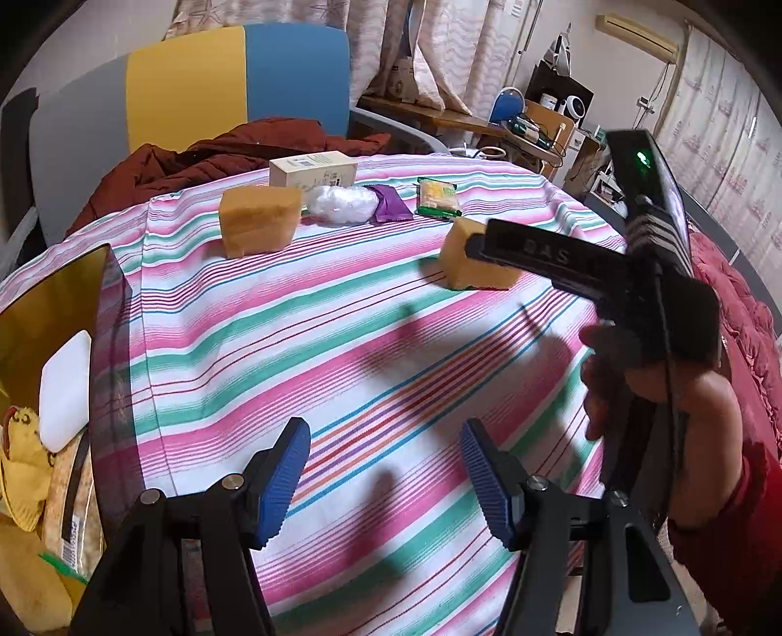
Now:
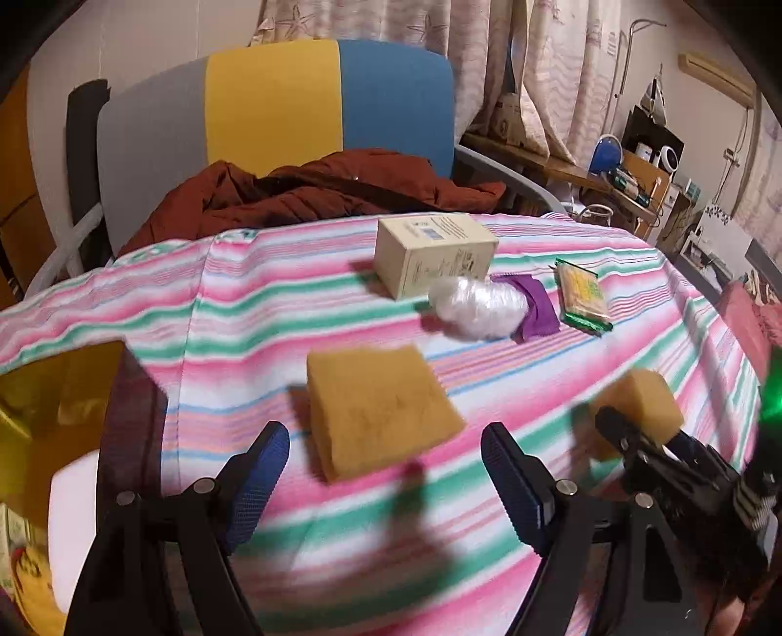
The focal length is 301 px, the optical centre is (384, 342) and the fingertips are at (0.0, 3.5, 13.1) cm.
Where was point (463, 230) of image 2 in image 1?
[330, 159]
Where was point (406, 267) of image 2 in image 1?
[288, 186]
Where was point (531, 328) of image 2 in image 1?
[383, 214]
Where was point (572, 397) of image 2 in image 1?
[419, 253]
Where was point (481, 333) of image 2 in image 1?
[343, 219]
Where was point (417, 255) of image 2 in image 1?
[294, 176]
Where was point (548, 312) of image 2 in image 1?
[397, 204]
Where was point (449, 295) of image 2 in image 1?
[317, 196]
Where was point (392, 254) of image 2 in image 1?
[279, 180]
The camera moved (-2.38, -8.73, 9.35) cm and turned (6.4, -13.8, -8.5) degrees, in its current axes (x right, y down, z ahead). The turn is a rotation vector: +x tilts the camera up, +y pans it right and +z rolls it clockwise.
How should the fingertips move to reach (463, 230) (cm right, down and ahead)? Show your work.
In image 1: (330, 159)
Lens distortion: too large to triangulate
Estimated depth ≈ 23.8 cm
Right of the camera ≈ 6.8 cm
Down from the camera ≈ -9.5 cm
From the fingertips = (right, down, depth) - fingertips = (6.8, -9.5, 23.8) - (0.0, 3.5, 13.1) = (6.8, -13.0, 10.7) cm
Between the fingers? no
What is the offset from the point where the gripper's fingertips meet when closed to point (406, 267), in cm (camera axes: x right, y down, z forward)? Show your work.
In image 1: (288, 186)
Lens distortion: too large to triangulate
Estimated depth ≈ 21.7 cm
Right of the camera = (x - centre x) * depth / focal length = (406 - 384) * 21.7 / 301 = 1.6 cm
Down from the camera = (y - centre y) * depth / focal length = (267 - 342) * 21.7 / 301 = -5.4 cm
From the fingertips = (right, down, depth) - fingertips = (1.6, -5.4, 21.7) - (0.0, 3.5, 13.1) = (1.6, -8.9, 8.6) cm
Between the fingers? no
